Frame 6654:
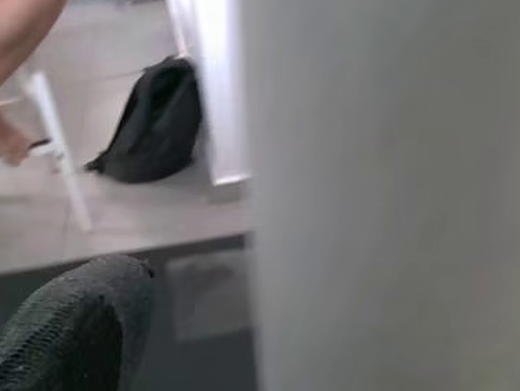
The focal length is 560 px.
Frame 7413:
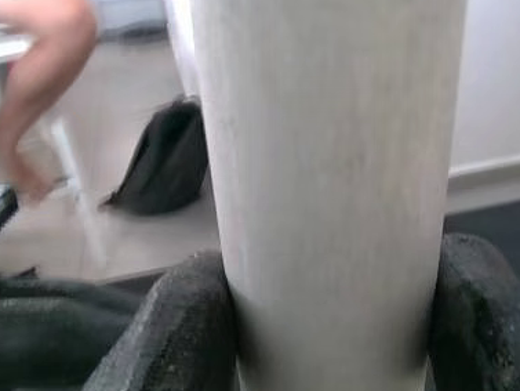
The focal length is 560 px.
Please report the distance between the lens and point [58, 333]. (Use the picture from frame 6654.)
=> 69 millimetres
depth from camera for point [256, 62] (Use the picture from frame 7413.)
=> 64 millimetres
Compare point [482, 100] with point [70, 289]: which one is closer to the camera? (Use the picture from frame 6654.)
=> point [482, 100]
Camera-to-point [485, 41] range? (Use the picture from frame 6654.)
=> 44 millimetres
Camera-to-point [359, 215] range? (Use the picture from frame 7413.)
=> 68 millimetres
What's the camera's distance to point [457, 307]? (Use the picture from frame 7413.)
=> 76 millimetres
